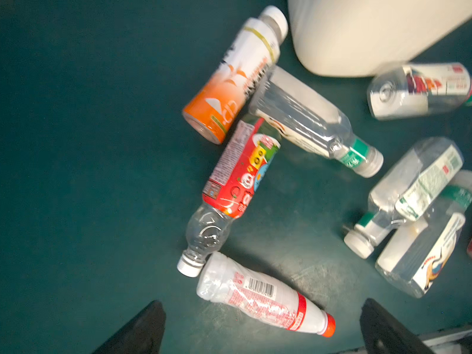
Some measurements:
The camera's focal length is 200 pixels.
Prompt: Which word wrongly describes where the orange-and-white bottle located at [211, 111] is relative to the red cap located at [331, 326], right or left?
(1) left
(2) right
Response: 2

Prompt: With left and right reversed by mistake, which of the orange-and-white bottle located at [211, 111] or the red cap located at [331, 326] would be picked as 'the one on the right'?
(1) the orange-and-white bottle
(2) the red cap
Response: 1

